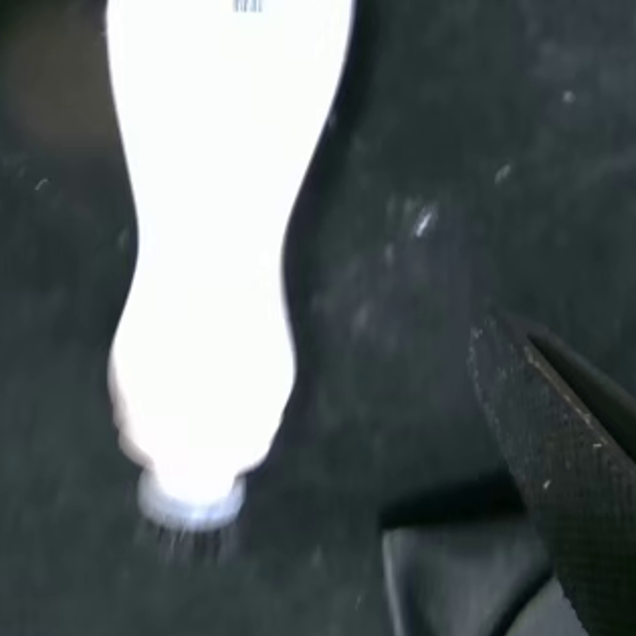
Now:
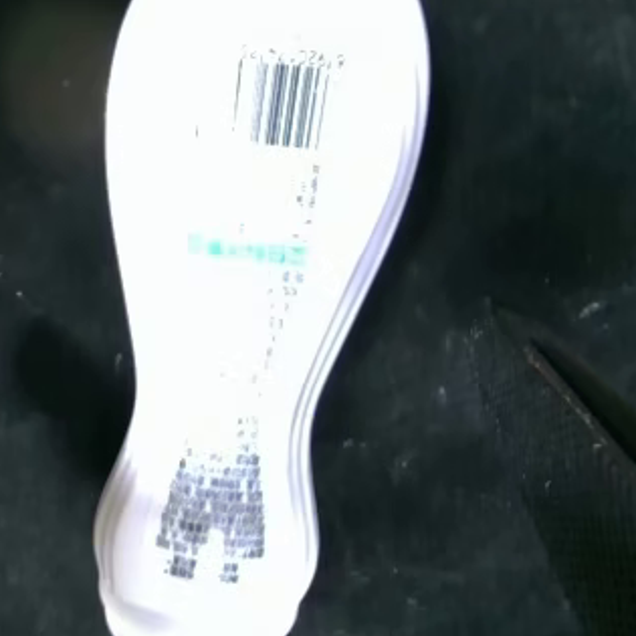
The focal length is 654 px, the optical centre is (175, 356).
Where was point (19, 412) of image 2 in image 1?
[41, 288]
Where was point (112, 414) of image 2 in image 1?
[119, 285]
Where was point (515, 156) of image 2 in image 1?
[431, 49]
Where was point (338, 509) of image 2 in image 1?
[310, 360]
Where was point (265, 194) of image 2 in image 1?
[232, 63]
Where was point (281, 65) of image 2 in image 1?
out of view
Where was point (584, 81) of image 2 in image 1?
out of view
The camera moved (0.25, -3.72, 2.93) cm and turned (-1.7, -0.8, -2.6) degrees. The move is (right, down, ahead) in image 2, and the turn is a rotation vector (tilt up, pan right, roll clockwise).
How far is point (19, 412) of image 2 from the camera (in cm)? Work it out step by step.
In image 1: (41, 288)
Lens distortion: small
Corrected for the turn = (41, 288) rotated by (1.7, 0.8, 2.6) degrees = (54, 263)
Parallax in y = 263 - 412 = -149 px
Pixels from centre = 263 - 356 = -93 px
Depth = (focal length × move down - pixels from centre × move ahead) / parallax = (654 × (-3.72) - (-93) × 2.93) / (-149) = (-2432.88 - (-272.49)) / (-149) = -2160.39 / (-149) = 14.5 cm
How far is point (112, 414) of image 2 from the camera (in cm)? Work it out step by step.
In image 1: (119, 285)
Lens distortion: small
Corrected for the turn = (119, 285) rotated by (1.7, 0.8, 2.6) degrees = (132, 263)
Parallax in y = 263 - 414 = -151 px
Pixels from centre = 263 - 356 = -93 px
Depth = (focal length × move down - pixels from centre × move ahead) / parallax = (654 × (-3.72) - (-93) × 2.93) / (-151) = (-2432.88 - (-272.49)) / (-151) = -2160.39 / (-151) = 14.3 cm
